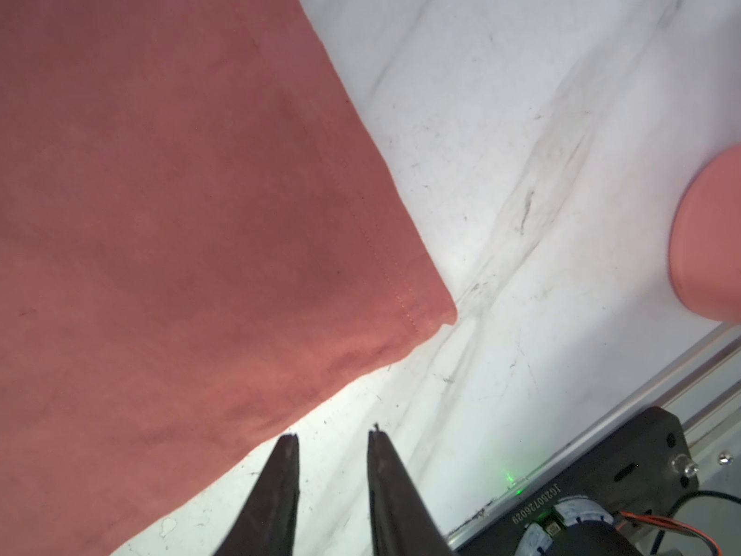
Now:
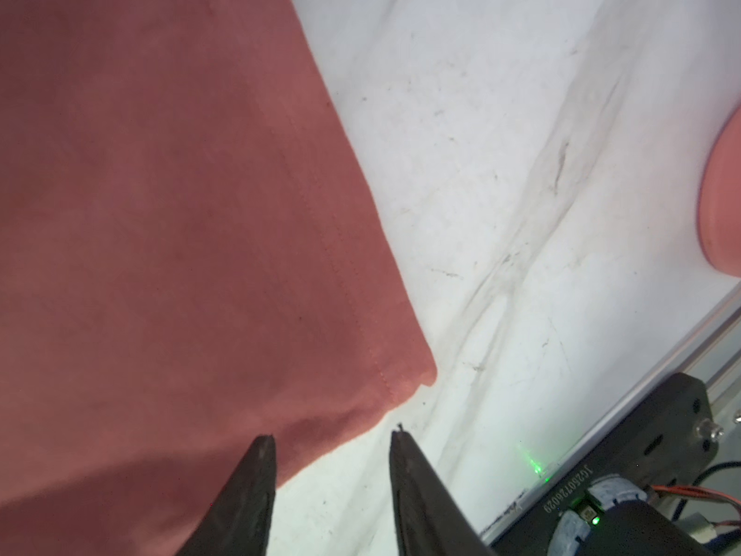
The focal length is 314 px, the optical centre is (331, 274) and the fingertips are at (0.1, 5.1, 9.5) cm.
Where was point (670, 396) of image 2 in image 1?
[641, 427]
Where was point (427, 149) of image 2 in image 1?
[405, 193]
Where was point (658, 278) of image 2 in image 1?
[629, 315]
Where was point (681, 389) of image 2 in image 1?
[653, 421]
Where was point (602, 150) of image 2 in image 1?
[567, 198]
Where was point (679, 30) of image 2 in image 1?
[642, 99]
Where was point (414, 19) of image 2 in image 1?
[396, 94]
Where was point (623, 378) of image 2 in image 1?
[595, 405]
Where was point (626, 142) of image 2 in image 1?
[591, 192]
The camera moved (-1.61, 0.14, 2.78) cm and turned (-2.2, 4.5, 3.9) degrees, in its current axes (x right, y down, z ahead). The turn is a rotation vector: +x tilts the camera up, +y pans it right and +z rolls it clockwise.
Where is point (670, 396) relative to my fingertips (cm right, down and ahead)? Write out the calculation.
In image 1: (641, 427)
Lens distortion: small
Without the rotation = (641, 427) rotated by (2.2, -4.5, -3.9) degrees = (600, 384)
Parallax in x = 600 - 670 = -70 px
Pixels from centre = 600 - 331 = 269 px
Depth = (focal length × move right - pixels from centre × move ahead) / parallax = (314 × (-1.61) - 269 × 2.78) / (-70) = (-505.54 - 747.82) / (-70) = -1253.36 / (-70) = 17.9 cm
Right of the camera ≈ 19.4 cm
Down from the camera ≈ 6.5 cm
Offset = (right, down, depth) - fingertips = (19.4, 6.5, 17.9) - (0.1, 5.1, 9.5) = (19.3, 1.4, 8.4) cm
Between the fingers? no
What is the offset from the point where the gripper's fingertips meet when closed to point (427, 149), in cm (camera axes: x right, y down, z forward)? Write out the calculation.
In image 1: (405, 193)
Lens distortion: small
Without the rotation = (405, 193) rotated by (2.2, -4.5, -3.9) degrees = (374, 177)
Parallax in x = 374 - 427 = -53 px
Pixels from centre = 374 - 331 = 43 px
Depth = (focal length × move right - pixels from centre × move ahead) / parallax = (314 × (-1.61) - 43 × 2.78) / (-53) = (-505.54 - 119.54) / (-53) = -625.08 / (-53) = 11.8 cm
Right of the camera ≈ 3.6 cm
Down from the camera ≈ -4.4 cm
Offset = (right, down, depth) - fingertips = (3.6, -4.4, 11.8) - (0.1, 5.1, 9.5) = (3.5, -9.5, 2.3) cm
Between the fingers? no
